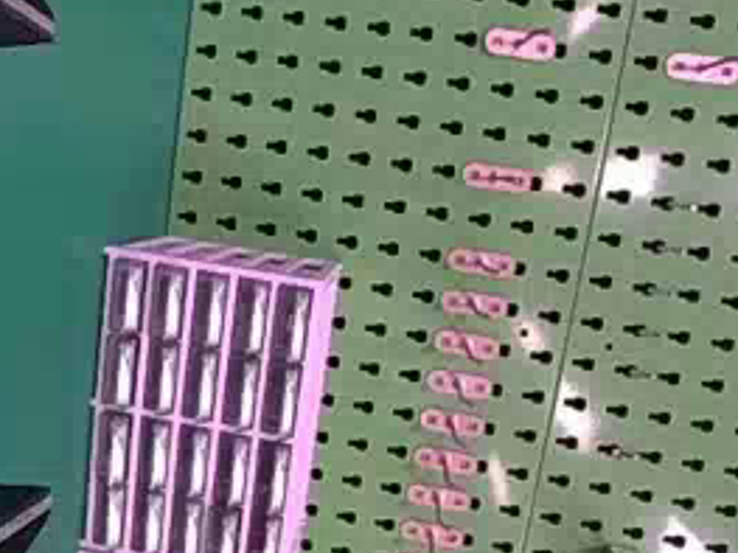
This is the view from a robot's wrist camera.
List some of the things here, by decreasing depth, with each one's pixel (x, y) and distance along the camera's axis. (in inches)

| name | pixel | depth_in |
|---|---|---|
| pink pegboard hook | [419, 531] | 30.1 |
| pink pegboard hook | [422, 495] | 29.8 |
| pink pegboard hook | [453, 464] | 29.4 |
| pink pegboard hook | [441, 422] | 29.2 |
| pink pegboard hook | [447, 383] | 29.0 |
| pink pegboard hook | [450, 341] | 28.7 |
| pink pegboard hook | [492, 307] | 28.3 |
| pink pegboard hook | [464, 259] | 28.1 |
| pink pegboard hook | [478, 175] | 27.6 |
| pink pegboard hook | [514, 43] | 26.6 |

